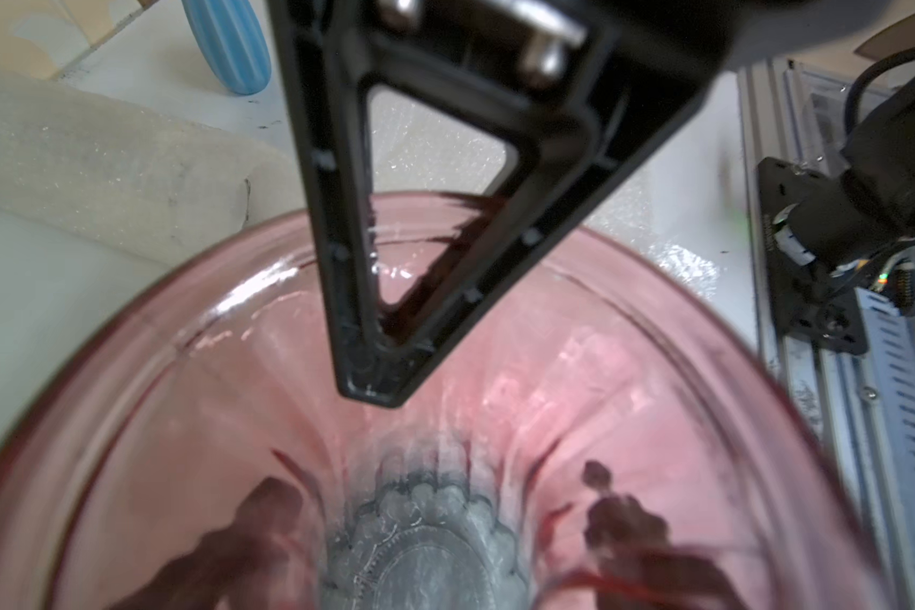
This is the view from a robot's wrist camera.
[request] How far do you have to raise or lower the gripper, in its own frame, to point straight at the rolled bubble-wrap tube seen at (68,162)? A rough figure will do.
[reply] The gripper's vertical error to the rolled bubble-wrap tube seen at (68,162), expressed in its own frame, is 5 cm up.
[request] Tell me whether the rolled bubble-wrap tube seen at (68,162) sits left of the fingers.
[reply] yes
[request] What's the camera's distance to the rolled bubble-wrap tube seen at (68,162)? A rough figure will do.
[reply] The distance between the lens and the rolled bubble-wrap tube seen at (68,162) is 23 cm.
